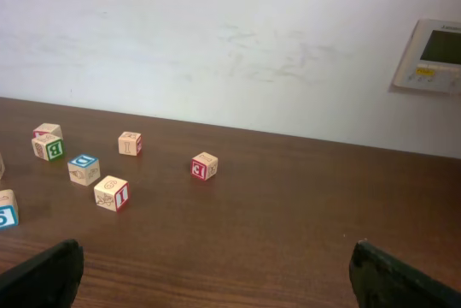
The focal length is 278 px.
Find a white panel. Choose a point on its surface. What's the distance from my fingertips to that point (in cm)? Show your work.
Where the fingertips would meet: pixel (215, 254), depth ≈ 9.5 cm
White panel: pixel (444, 57), depth ≈ 52.0 cm
Forward = object depth − fingertip depth = 52.0 − 9.5 = 42.5 cm
Right of the fingertips ≈ 43.5 cm
Down from the fingertips ≈ -21.7 cm
Total distance = √(forward² + right² + down²) = √(42.5² + 43.5² + (-21.7)²) = 64.6 cm
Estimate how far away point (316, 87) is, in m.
0.58
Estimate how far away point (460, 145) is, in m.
0.62
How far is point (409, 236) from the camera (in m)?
0.38
